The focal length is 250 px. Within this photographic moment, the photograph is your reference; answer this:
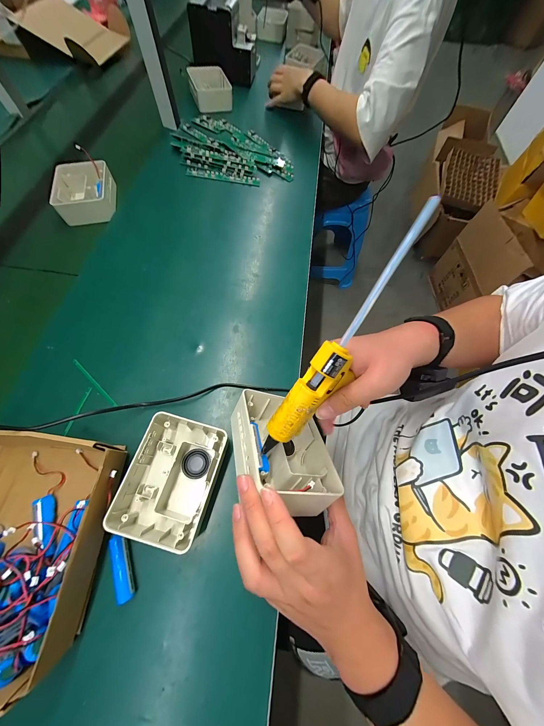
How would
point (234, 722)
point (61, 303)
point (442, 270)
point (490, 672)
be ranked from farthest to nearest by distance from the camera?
point (442, 270) > point (61, 303) > point (234, 722) > point (490, 672)

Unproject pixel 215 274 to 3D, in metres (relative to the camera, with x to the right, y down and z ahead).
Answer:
(-0.110, -0.171, 0.480)

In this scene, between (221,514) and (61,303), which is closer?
(221,514)

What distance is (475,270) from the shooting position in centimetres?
114.9

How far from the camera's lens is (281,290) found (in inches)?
19.59

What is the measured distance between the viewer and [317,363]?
0.762 ft

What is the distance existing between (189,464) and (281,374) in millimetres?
195

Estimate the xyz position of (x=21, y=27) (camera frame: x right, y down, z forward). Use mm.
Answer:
(-806, -1082, 795)

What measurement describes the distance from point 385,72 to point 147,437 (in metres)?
0.886

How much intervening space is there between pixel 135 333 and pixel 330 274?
3.742 feet

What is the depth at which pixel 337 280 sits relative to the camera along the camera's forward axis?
53.61 inches

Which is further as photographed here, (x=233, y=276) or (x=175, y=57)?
(x=175, y=57)

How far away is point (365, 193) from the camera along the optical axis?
994 millimetres

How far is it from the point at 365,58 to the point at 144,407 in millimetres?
1021

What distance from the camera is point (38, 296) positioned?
1.495 feet

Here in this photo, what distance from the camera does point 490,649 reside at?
222 mm

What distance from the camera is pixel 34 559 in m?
0.254

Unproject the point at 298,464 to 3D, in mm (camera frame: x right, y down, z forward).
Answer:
(35, 134, 327)

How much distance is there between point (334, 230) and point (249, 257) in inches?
46.82

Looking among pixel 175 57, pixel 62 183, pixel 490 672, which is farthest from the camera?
pixel 175 57

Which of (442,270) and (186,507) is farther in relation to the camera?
(442,270)

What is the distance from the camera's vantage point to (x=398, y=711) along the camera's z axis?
0.683 ft

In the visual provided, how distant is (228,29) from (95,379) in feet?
3.607
